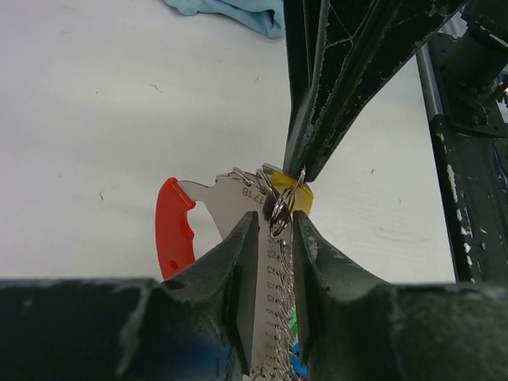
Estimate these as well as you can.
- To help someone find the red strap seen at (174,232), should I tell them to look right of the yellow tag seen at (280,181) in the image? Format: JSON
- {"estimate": "no"}
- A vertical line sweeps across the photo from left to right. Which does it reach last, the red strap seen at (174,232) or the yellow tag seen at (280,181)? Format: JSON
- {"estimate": "the yellow tag"}
